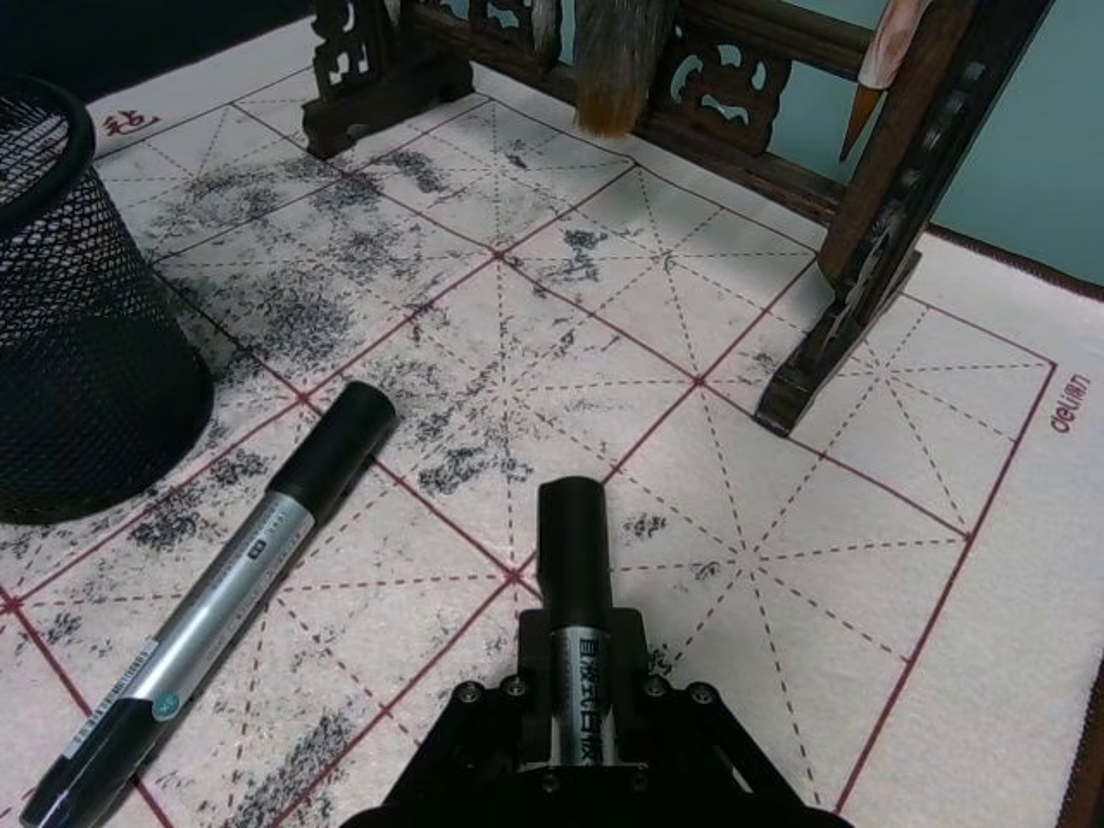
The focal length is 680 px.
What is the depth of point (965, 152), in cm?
19.0
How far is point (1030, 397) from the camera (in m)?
0.250
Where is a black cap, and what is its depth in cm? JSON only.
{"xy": [316, 475], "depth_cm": 20.5}
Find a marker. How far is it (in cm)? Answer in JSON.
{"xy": [78, 789], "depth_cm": 15.3}
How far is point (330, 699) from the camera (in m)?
0.180
